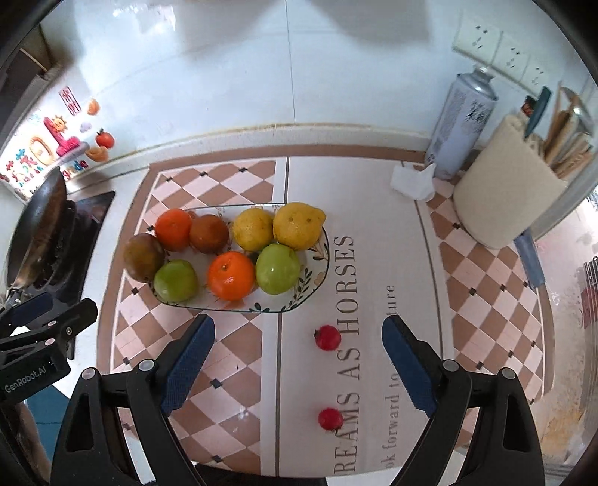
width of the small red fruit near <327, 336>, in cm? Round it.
I'd estimate 3 cm.
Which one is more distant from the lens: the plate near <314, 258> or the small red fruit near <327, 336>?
The plate is deeper.
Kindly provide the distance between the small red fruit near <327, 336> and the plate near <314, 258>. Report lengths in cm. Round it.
I'd say 10 cm.
